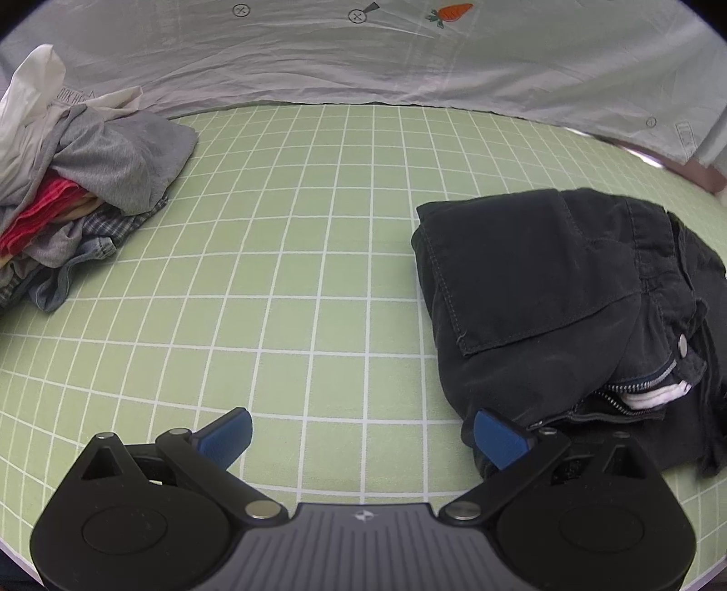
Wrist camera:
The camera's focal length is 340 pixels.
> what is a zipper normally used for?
fastening clothes or bags shut
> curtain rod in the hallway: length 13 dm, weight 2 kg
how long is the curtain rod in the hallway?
the curtain rod in the hallway is 13 dm long.
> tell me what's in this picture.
a gripper with blue pads is over a green gridded mat with a dark zippered garment on the right, a pile of mixed fabrics on the left and a pale printed sheet at the back.
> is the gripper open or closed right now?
the gripper is open.
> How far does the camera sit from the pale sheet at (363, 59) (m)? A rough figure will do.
0.42 m
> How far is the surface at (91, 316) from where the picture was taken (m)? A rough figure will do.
0.26 m
